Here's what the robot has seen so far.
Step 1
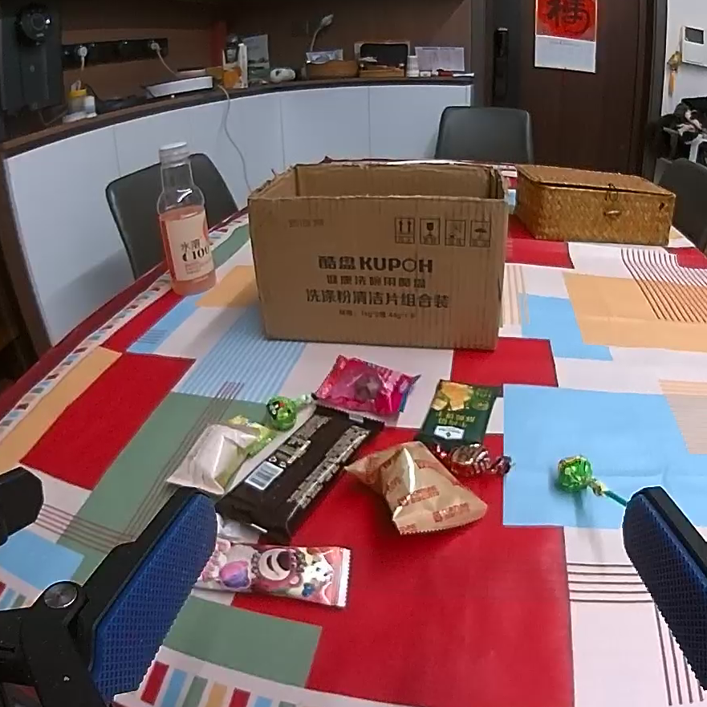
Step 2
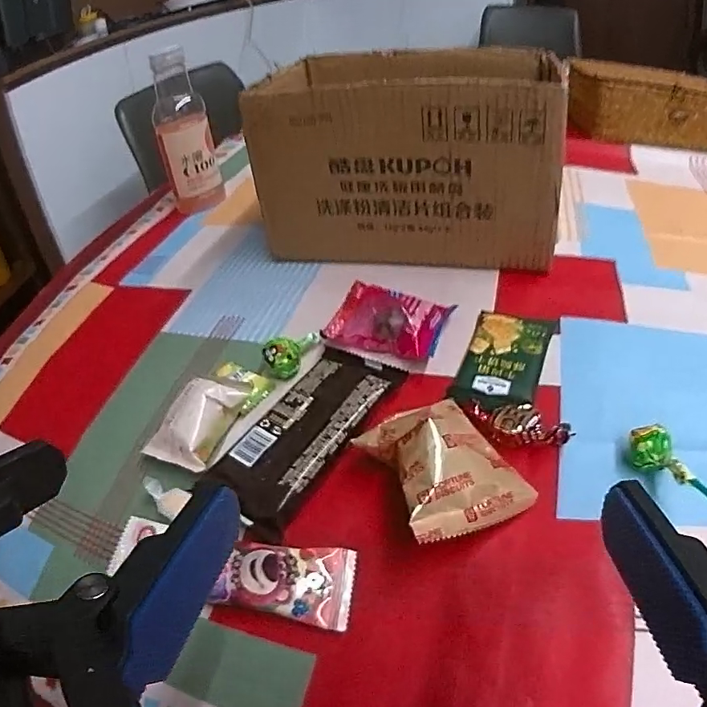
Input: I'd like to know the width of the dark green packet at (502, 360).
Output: 4.6 centimeters
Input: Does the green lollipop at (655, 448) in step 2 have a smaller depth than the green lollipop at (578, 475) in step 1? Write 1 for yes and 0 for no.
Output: 1
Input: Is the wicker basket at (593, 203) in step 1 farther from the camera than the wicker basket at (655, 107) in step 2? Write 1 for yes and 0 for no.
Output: 1
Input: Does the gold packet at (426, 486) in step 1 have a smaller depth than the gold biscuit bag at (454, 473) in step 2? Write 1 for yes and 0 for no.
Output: 0
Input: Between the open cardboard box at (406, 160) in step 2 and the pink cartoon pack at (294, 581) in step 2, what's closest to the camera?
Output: the pink cartoon pack
